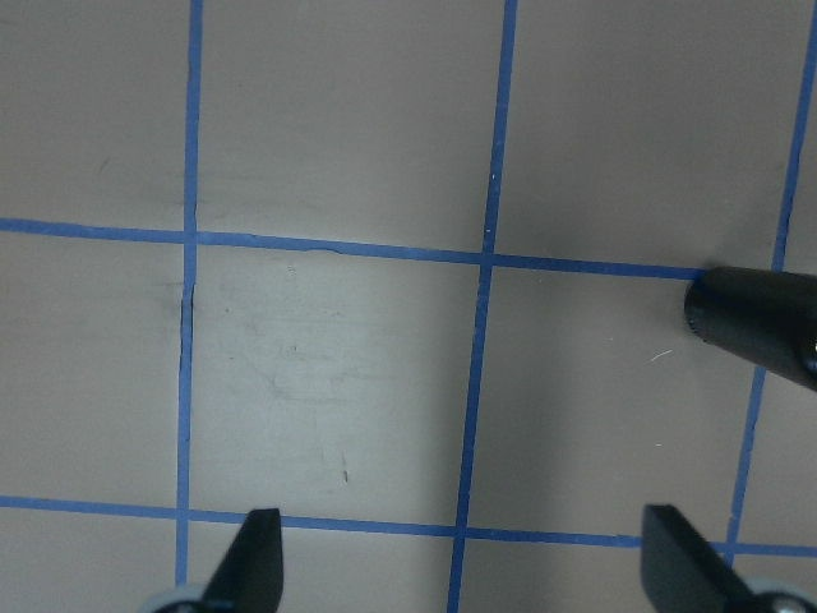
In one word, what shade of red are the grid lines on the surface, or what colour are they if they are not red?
Blue

The gripper needs to line up with the point @ (753, 326); what side-to-side move does that take in inches?
8.3 to the right

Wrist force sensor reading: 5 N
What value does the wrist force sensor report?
5 N

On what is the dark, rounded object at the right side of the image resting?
It is resting on the grey surface marked with lines.

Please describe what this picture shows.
The picture shows a grey surface divided by a grid of blue lines, with a dark, rounded object at the right edge and two dark gripper fingers at the bottom.

Depth of the point @ (753, 326) from the viewer in inches? Just the number.
15.1

